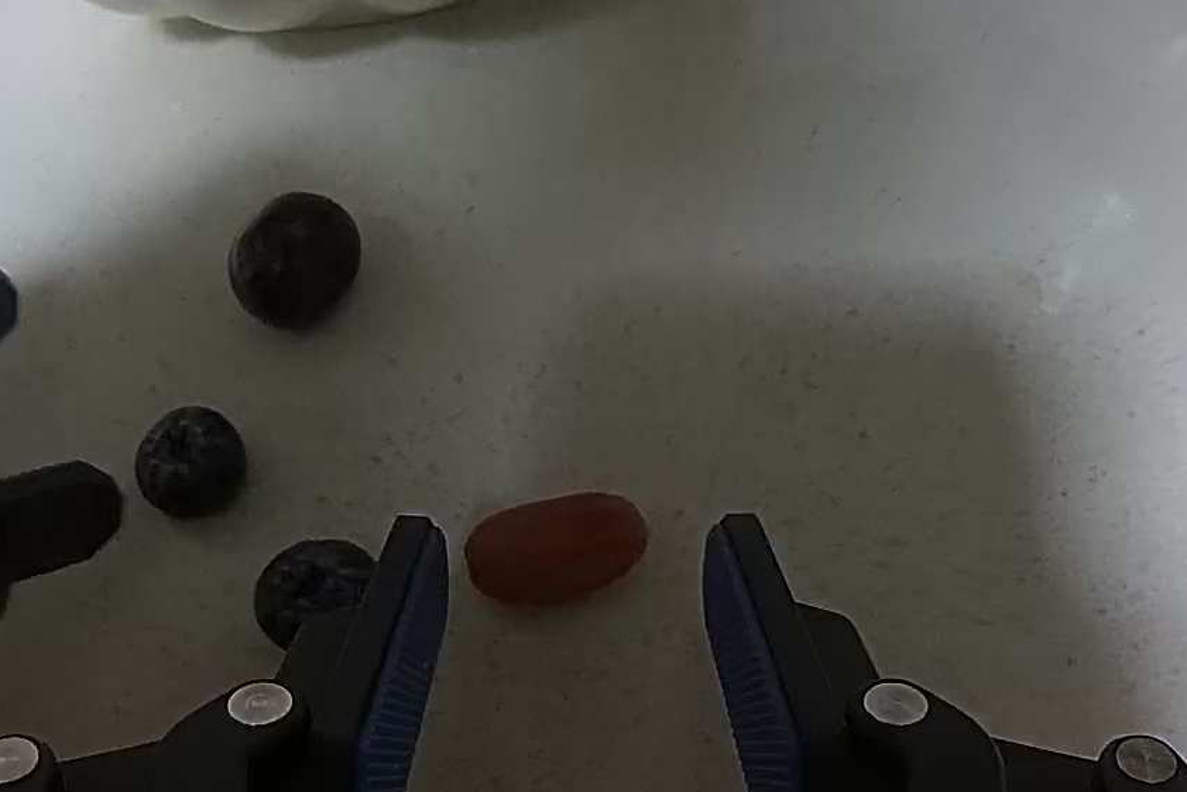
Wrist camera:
Determine whether the dark wrinkled fruit located at (x=291, y=267) is narrower than 0.069 meters. Yes or no?
=> Yes.
Distance of the smaller dark berry located at (x=189, y=458) from the lens? Give it in m. Round it. Answer in a sentence.
=> It's roughly 0.15 meters from the lens.
